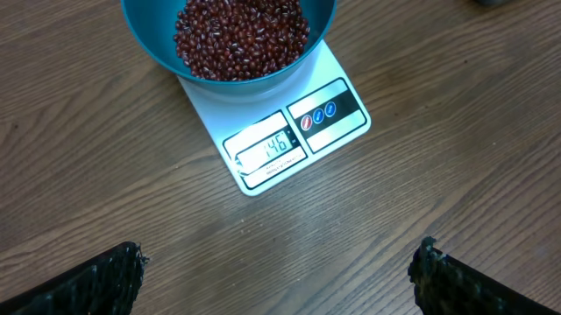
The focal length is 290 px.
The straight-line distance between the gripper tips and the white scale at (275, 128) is 0.202 metres.
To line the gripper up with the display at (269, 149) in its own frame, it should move 0.012 metres to the left and 0.046 metres down.
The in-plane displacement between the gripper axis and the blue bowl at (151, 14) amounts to 0.113 metres to the left and 0.077 metres up.
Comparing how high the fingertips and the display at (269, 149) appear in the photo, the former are lower.
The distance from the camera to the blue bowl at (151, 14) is 0.246 metres.
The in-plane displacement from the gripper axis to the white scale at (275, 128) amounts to 0.006 metres to the left and 0.027 metres down.
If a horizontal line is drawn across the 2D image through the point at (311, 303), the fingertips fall above it.
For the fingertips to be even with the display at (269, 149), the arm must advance 0.190 metres.
